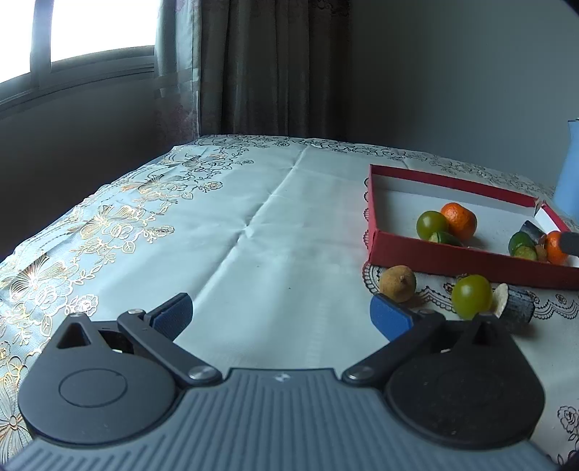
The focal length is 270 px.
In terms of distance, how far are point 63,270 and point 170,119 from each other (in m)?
0.607

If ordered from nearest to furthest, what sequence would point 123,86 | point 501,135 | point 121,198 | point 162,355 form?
point 162,355, point 121,198, point 123,86, point 501,135

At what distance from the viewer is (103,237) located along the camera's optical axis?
0.253m

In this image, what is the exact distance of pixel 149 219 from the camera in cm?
28.8

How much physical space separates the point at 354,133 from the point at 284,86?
0.568 m

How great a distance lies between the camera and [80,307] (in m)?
0.166

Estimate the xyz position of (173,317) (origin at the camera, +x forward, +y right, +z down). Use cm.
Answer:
(11.4, -5.1, 4.0)

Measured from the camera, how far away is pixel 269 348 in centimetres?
15.6

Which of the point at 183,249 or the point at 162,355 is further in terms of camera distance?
the point at 183,249

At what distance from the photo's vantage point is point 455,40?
76.6 centimetres

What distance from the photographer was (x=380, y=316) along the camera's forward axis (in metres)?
0.123

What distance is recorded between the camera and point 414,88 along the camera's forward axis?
39.21 inches

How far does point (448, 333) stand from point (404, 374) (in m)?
0.037

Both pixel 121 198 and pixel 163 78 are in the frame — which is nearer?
pixel 121 198

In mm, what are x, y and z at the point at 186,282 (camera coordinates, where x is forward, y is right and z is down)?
(204, -77, 42)

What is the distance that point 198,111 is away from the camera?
25.51 inches

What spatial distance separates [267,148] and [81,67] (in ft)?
1.952
